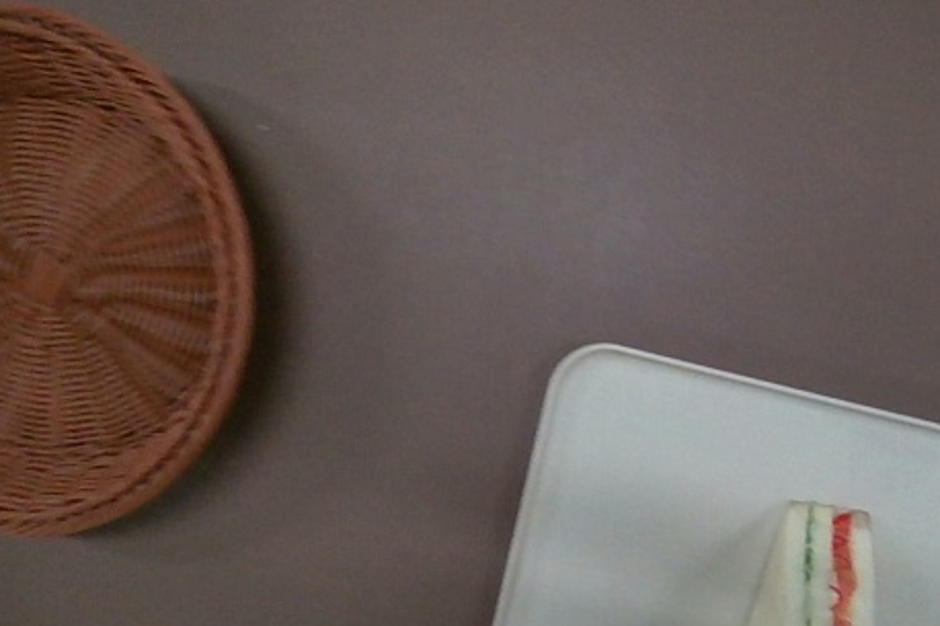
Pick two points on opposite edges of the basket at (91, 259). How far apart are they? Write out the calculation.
Real span ≈ 27.2 cm
Edge pixels: (88, 25), (88, 526)
Apparent span = 526 − 25 = 501 px
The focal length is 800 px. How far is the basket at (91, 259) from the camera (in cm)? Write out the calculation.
Distance = focal length × real span ÷ apparent span = 800 × 27.2 ÷ 501 = 43.4 cm
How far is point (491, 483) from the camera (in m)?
0.489
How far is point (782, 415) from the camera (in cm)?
47.0
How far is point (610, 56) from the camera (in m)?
0.457
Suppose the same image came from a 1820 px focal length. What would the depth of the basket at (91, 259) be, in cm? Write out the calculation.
Distance = focal length × real span ÷ apparent span = 1820 × 27.2 ÷ 501 = 98.8 cm
